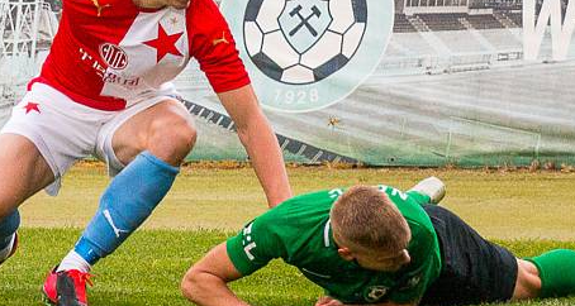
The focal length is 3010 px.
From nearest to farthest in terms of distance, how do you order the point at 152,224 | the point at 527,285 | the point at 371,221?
1. the point at 371,221
2. the point at 527,285
3. the point at 152,224

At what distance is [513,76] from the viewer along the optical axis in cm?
2801

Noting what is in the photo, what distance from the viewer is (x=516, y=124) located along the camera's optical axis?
27.9m

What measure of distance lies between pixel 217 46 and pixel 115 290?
6.38ft

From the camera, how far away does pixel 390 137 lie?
28085 millimetres

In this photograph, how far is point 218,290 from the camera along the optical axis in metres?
12.2

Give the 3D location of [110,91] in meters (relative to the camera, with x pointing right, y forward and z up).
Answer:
(-0.83, 14.25, 0.29)

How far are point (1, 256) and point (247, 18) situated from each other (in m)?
14.3

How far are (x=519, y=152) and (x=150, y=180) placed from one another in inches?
576

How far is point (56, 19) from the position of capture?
96.3 feet

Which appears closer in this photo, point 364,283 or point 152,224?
point 364,283

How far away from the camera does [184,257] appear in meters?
17.2

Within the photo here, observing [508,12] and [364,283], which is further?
[508,12]

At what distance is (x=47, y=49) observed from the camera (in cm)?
2920

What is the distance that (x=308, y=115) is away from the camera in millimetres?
28279

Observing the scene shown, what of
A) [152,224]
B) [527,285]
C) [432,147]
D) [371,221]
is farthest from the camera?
[432,147]

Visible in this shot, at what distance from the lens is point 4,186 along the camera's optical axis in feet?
45.3

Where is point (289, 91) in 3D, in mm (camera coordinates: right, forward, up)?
(18, 28341, 578)

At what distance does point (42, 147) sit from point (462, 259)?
2340 millimetres

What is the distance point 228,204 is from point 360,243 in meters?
12.1

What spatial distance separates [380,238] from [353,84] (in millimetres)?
17299

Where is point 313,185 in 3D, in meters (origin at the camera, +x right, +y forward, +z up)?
(0.22, 25.38, -0.27)

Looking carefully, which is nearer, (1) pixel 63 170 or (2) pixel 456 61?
(1) pixel 63 170
